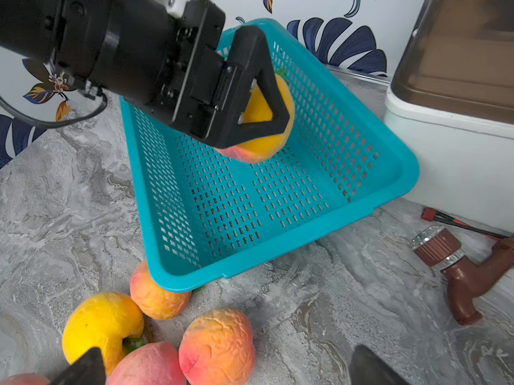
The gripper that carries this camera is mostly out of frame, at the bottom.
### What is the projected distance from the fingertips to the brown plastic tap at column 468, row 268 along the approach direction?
roughly 0.142 m

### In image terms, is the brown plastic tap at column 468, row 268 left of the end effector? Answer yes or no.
no

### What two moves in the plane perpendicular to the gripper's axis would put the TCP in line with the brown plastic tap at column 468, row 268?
right 0.233 m; down 0.068 m

